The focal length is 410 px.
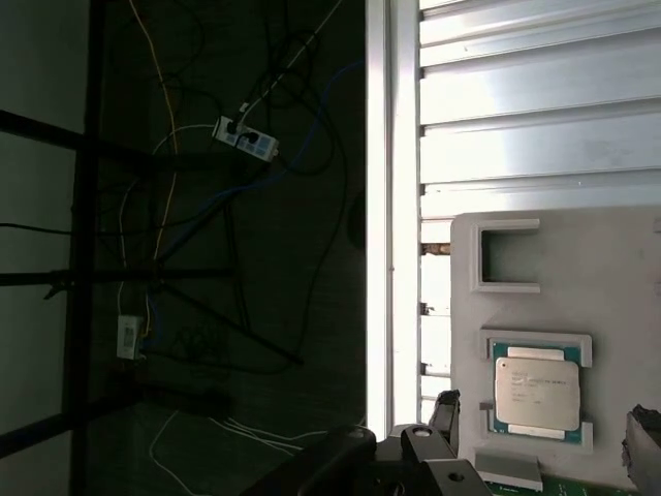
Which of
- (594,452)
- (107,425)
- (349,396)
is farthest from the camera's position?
(107,425)

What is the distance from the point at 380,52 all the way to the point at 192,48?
3.918ft

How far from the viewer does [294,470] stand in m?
0.087

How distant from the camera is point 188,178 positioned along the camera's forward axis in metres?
1.244

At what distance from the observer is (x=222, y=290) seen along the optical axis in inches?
46.58

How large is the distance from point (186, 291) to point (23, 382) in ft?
1.680

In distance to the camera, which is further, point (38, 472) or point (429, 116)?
point (38, 472)

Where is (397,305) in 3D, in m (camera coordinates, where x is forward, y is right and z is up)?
(0.256, 0.043, -0.031)

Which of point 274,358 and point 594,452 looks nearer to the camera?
point 594,452

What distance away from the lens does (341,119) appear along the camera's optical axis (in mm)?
1054

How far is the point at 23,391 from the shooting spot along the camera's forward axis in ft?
3.768

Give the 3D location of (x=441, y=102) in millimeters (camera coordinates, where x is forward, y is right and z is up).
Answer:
(252, 70, 95)

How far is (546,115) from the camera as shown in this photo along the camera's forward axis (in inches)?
9.10

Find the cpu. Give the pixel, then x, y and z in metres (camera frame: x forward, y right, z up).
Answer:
[536,388], at (0.211, 0.108, -0.069)

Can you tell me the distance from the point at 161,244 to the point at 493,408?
122.1 centimetres

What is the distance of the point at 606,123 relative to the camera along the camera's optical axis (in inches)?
8.68

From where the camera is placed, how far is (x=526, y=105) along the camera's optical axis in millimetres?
235

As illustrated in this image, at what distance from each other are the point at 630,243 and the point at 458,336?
0.102 meters
